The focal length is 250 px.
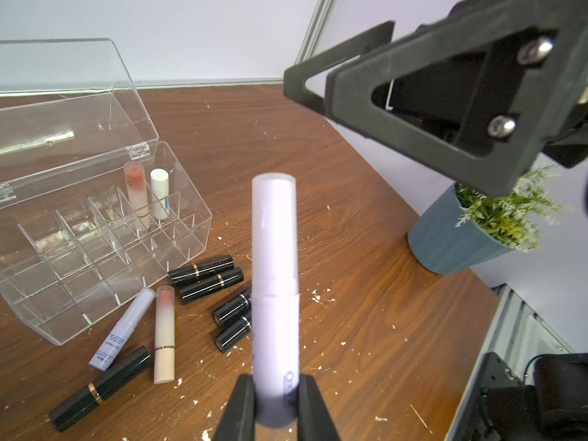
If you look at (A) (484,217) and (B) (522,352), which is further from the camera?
(B) (522,352)

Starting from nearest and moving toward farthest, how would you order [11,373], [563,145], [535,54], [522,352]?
[535,54], [563,145], [11,373], [522,352]

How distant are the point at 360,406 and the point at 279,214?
31.2 cm

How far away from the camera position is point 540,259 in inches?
20.85

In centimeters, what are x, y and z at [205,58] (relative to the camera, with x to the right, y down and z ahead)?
(-19.6, -33.0, 55.5)

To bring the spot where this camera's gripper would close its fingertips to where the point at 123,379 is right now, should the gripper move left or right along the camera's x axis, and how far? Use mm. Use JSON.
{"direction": "left", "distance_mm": 149}

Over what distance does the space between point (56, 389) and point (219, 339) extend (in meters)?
0.145

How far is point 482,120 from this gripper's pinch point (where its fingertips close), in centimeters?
12.7

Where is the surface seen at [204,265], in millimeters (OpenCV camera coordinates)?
(-111, 53, 294)

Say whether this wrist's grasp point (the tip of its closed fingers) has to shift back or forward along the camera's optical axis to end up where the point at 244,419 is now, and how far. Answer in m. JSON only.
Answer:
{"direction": "back", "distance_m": 0.026}

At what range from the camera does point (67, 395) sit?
192 millimetres

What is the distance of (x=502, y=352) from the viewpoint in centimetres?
45.9

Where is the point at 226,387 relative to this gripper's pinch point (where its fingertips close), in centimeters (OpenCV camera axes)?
(-6.4, 10.8, 15.6)

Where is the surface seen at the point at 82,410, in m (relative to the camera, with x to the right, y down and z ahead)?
(-0.177, 0.148, 0.181)

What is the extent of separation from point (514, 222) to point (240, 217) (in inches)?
16.09

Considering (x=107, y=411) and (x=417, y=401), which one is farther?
(x=417, y=401)

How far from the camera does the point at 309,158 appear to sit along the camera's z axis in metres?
0.557

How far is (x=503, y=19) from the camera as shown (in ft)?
0.294

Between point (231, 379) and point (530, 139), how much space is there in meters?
0.287

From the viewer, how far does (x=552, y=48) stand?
9.3 centimetres

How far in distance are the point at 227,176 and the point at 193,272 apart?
0.187 meters

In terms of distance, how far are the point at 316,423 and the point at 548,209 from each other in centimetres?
47.9

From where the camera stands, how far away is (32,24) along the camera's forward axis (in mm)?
348

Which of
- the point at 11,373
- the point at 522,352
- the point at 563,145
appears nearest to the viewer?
the point at 563,145

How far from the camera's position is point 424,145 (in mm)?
106

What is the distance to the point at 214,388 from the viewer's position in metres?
0.241

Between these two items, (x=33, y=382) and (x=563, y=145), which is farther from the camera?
(x=33, y=382)
